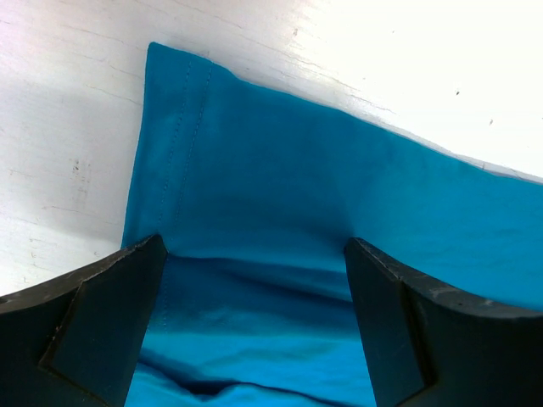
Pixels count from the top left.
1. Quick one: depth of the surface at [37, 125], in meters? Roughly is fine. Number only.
0.13
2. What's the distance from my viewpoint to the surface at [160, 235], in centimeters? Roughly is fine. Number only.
15
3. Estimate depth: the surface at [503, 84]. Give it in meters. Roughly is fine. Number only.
0.12
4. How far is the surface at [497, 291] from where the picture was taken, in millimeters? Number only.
166
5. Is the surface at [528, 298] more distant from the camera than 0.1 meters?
yes
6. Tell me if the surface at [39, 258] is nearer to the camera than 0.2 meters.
yes
